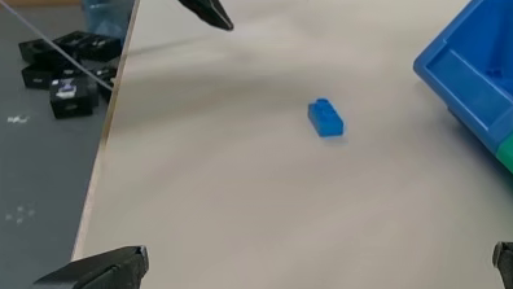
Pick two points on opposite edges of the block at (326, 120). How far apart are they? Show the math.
Actual span ≈ 2.9 cm
Edges: (315, 100), (336, 138)
Apparent span = √((336 − 315)² + (138 − 100)²) = 43 px
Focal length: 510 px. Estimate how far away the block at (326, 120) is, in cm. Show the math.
Distance = focal length × actual span ÷ apparent span = 510 × 2.9 ÷ 43 = 34.4 cm
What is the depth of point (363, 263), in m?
0.234
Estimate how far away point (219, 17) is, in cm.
39.8
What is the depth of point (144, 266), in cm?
10.1
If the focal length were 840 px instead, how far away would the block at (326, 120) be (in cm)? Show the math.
Distance = focal length × actual span ÷ apparent span = 840 × 2.9 ÷ 43 = 56.7 cm
